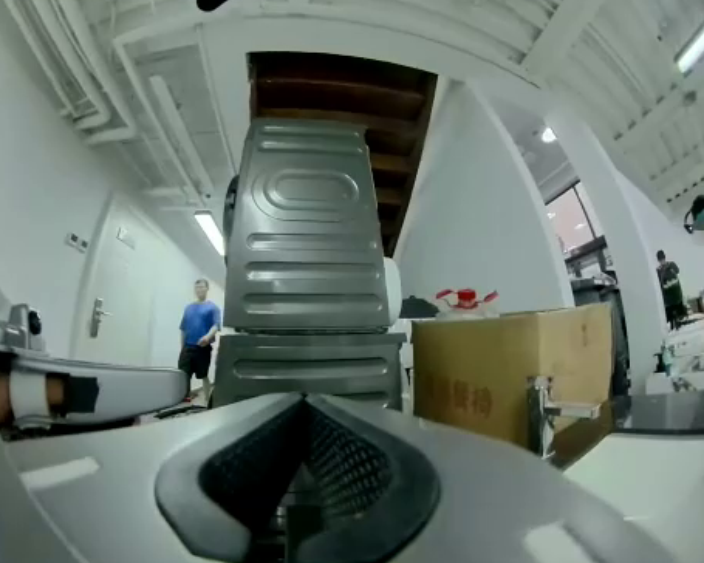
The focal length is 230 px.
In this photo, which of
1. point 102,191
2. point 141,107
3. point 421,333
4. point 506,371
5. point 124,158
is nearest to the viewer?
point 506,371

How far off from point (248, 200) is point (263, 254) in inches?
7.64

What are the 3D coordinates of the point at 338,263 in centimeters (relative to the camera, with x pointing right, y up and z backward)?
(-3.9, 5.1, -66.9)

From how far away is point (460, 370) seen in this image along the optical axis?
67.1 cm

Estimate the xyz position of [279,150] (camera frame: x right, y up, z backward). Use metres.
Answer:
(-0.242, 0.466, -0.732)

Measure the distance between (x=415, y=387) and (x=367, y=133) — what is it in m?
1.59

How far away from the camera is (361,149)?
2.696 feet

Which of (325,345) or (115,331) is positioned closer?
(325,345)

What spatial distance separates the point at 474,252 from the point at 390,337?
94.7cm

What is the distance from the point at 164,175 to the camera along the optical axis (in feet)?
5.47

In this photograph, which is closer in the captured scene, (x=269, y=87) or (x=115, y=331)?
(x=269, y=87)

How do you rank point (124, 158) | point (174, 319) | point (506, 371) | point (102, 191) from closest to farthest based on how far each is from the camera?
point (506, 371)
point (102, 191)
point (124, 158)
point (174, 319)

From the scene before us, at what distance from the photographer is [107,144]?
1.09 meters

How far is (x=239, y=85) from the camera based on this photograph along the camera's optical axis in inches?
42.16

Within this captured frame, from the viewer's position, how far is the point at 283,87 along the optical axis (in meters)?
1.18

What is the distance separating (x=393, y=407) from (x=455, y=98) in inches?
72.22

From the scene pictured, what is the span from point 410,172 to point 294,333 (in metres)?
1.61

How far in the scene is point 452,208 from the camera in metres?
1.48

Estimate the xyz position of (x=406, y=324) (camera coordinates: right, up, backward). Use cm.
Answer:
(27.3, -21.0, -116.7)

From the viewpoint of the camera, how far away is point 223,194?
2.16 meters

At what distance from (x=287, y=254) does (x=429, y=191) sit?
1.45m

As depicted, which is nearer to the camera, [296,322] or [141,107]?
[296,322]

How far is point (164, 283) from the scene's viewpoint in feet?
7.34
